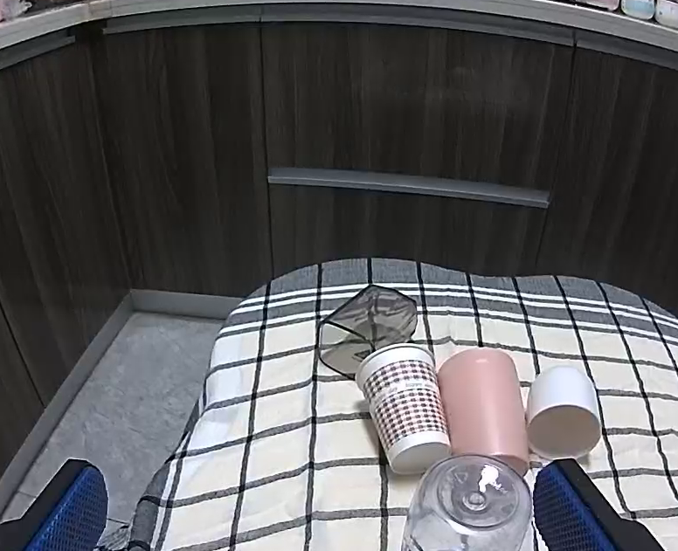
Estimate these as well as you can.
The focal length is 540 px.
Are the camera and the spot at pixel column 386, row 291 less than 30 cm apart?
nope

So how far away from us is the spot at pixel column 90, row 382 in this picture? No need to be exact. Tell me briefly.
About 117 cm.

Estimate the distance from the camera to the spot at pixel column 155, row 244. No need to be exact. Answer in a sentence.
It's roughly 125 cm from the lens.

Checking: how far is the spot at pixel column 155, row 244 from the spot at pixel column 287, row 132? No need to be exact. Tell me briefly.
About 45 cm.

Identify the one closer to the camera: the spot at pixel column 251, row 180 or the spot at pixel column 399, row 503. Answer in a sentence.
It looks like the spot at pixel column 399, row 503 is nearer.

